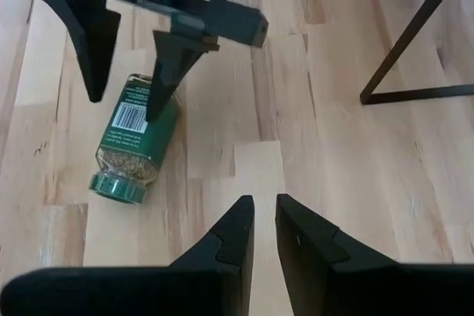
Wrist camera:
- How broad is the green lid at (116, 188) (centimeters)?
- 1.8 cm
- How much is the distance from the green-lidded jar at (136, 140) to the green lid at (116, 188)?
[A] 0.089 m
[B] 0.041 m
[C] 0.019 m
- [B]
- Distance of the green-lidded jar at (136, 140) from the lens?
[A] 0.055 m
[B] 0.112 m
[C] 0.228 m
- [C]
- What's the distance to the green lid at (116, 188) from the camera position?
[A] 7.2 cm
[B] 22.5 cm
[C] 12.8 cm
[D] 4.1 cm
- [B]
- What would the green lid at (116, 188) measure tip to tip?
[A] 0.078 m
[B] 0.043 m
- [B]
